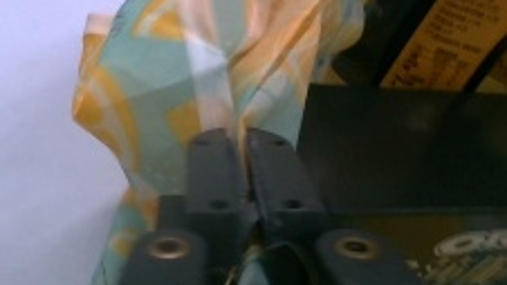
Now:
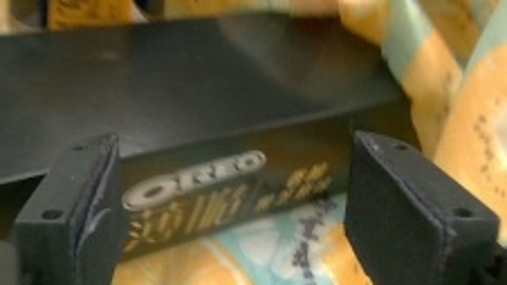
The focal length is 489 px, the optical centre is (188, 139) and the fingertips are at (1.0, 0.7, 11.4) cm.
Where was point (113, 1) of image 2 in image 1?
[445, 87]
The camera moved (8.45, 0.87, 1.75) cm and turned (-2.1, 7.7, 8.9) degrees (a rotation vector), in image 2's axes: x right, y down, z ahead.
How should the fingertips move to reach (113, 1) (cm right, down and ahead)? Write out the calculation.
Match in image 1: (445, 87)
Lens distortion: small
Corrected for the turn = (445, 87) rotated by (2.1, -7.7, -8.9) degrees = (356, 40)
Parallax in x = 356 - 113 = 243 px
Pixels from centre = 356 - 188 = 168 px
Depth = (focal length × move right - pixels from centre × move ahead) / parallax = (489 × 8.45 - 168 × 1.75) / 243 = (4132.05 - 294) / 243 = 3838.05 / 243 = 15.8 cm
Right of the camera = (x - centre x) × depth / focal length = (113 - 188) × 15.8 / 489 = -2.4 cm
Down from the camera = (y - centre y) × depth / focal length = (1 - 139) × 15.8 / 489 = -4.5 cm
Offset = (right, down, depth) - fingertips = (-2.4, -4.5, 15.8) - (1.0, 0.7, 11.4) = (-3.4, -5.2, 4.4) cm
Between the fingers? no
